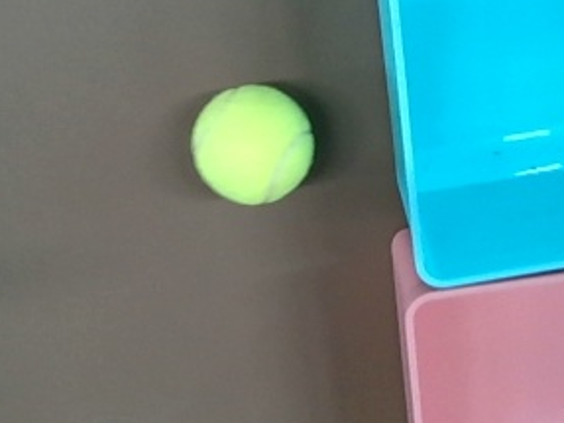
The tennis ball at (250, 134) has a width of sixty-eight millimetres.
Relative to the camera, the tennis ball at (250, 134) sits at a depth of four hundred thirteen millimetres.
